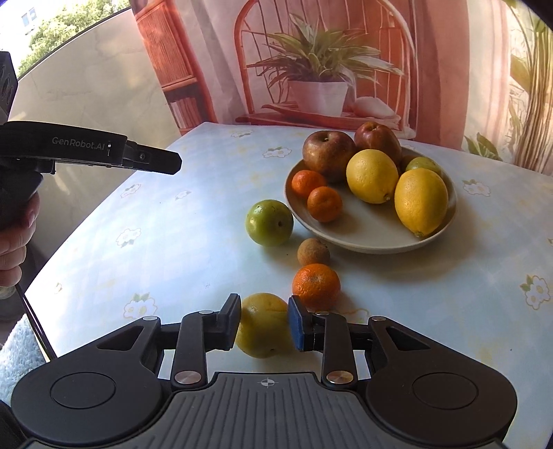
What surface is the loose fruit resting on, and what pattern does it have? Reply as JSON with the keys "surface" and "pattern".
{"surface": "table with a pale covering", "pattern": "small flowers"}

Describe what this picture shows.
A black gripper reaches toward a round fruit on a table, with more fruit lying nearby and on a plate, and a potted plant behind.

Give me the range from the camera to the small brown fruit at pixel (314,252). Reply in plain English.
Approximately 22.0 cm.

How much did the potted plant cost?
The photo can't show what the plant cost.

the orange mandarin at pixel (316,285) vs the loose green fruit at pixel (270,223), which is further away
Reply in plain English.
I think the loose green fruit.

